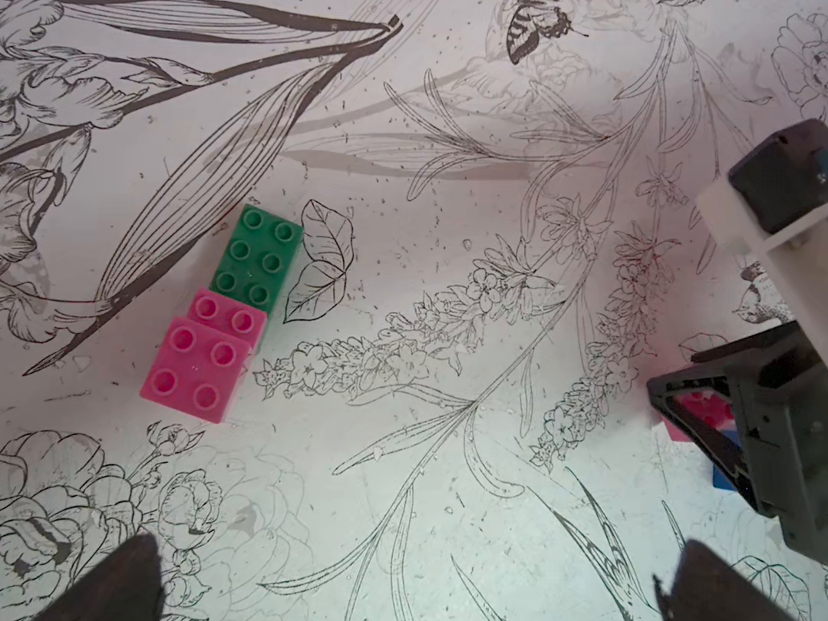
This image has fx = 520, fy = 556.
What is the lateral distance, with direction, from the gripper tips to the pink brick at pixel x=193, y=376? -> Left 8.7 cm
Give the along-axis distance from the fingertip plane to the green brick at pixel x=265, y=239. -> 17.5 cm
Which way should the end effector shift to line up with the green brick at pixel x=265, y=239, left or right? -> Left
Work out how far the pink brick at pixel x=193, y=376 is from the camera's viewpoint. -> 20.1 cm
